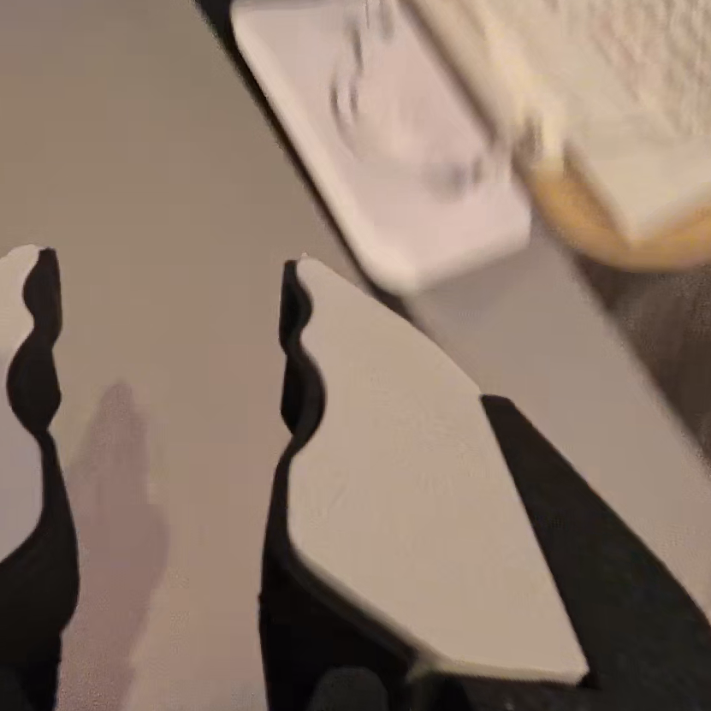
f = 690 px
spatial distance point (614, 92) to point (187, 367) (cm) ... 22.8
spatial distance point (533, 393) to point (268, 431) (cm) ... 19.4
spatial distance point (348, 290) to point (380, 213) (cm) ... 35.7
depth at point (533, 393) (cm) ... 48.5
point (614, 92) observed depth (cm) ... 32.6
